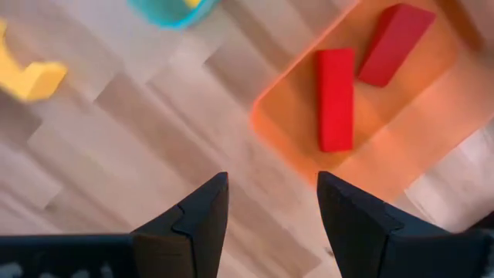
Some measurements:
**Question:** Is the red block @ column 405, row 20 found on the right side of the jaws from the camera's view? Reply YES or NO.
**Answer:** YES.

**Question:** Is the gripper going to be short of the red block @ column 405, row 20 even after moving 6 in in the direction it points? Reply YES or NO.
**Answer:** NO.

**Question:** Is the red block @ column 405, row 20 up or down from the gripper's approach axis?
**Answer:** Up.

